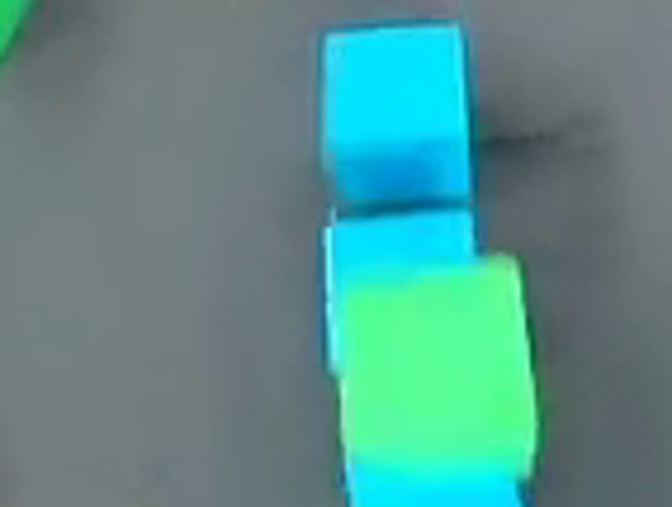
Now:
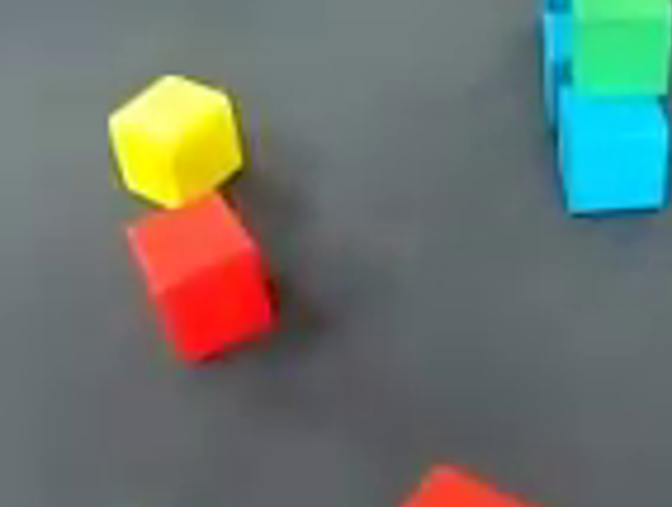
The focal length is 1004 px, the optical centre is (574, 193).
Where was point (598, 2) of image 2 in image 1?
[373, 394]
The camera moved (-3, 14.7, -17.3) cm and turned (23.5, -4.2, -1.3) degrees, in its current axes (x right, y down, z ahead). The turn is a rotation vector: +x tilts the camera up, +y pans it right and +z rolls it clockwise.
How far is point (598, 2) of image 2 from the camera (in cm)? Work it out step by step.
Match in image 1: (373, 394)
Lens distortion: small
Corrected for the turn = (373, 394) rotated by (-23.5, 4.2, 1.3) degrees = (408, 880)
Shift in y = 880 - 2 = 878 px
Pixels from centre = 880 - 193 = 687 px
Depth = (focal length * move down - pixels from centre * move ahead) / shift = (1004 * 14.7 - 687 * (-17.3)) / 878 = (14758.8 - (-11885.1)) / 878 = 26643.9 / 878 = 30.3 cm
